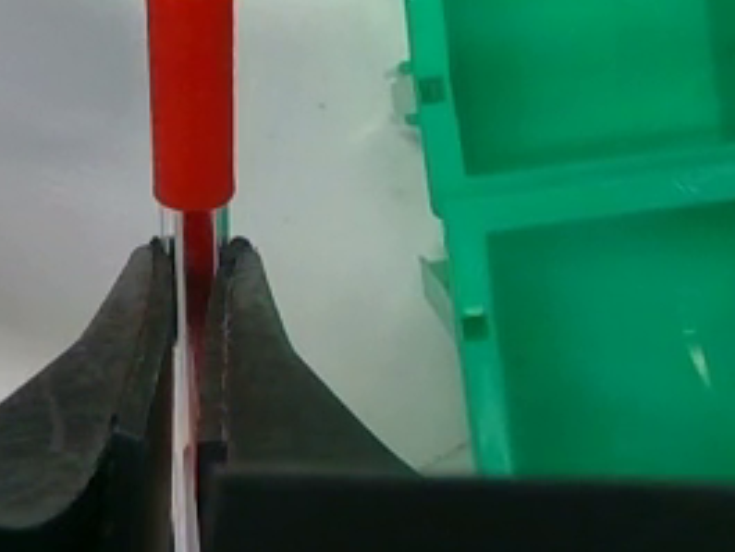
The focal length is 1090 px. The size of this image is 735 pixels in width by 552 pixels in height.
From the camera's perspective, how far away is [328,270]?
0.379m

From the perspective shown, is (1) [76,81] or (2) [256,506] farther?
(1) [76,81]

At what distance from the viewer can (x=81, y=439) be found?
0.271ft

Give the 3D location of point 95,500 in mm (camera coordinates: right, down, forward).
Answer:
(-17, 14, 69)

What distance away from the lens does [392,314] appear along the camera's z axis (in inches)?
15.10

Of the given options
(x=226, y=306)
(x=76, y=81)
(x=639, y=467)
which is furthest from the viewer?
(x=639, y=467)

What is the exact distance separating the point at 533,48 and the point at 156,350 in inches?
11.44

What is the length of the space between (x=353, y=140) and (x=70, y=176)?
9.8 cm

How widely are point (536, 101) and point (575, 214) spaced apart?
89 millimetres

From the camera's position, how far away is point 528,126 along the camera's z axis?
1.233 ft

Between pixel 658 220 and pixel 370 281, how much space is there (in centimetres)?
10.0

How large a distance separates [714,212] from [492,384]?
12.4 centimetres

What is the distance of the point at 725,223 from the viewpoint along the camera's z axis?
383 mm

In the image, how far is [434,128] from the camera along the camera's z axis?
0.974 feet

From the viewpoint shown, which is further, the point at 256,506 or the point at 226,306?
the point at 226,306

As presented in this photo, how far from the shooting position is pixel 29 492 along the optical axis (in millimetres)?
70

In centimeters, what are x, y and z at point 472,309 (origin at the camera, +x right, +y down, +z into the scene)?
(2.8, 0.8, 30.3)

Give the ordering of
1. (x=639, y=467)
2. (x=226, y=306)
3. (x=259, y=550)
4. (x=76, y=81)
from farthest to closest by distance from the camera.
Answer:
1. (x=639, y=467)
2. (x=76, y=81)
3. (x=226, y=306)
4. (x=259, y=550)

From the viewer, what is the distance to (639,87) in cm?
37.7

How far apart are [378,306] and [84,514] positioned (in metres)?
0.320

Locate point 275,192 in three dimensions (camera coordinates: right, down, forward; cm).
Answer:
(-3.2, -2.9, 37.4)

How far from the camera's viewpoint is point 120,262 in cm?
37.4
